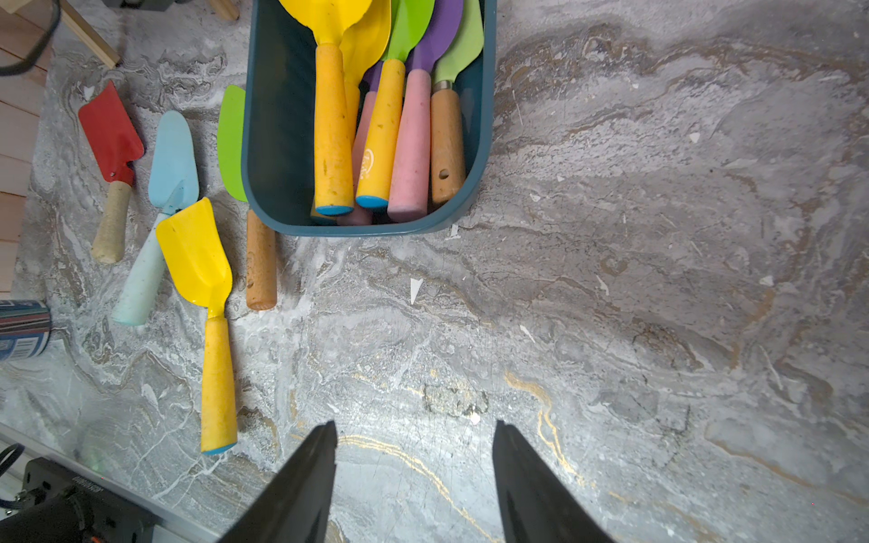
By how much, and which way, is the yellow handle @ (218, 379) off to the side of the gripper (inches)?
6.6 in left
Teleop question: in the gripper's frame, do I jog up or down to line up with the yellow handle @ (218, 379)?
Down
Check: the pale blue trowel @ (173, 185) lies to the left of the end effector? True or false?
True
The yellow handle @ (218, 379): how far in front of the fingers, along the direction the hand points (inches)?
4.9 in
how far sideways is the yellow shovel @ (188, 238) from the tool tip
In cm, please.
21.2 cm left
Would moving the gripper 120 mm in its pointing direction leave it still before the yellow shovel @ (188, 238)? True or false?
True
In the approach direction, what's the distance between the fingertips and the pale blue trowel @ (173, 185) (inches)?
9.6 in
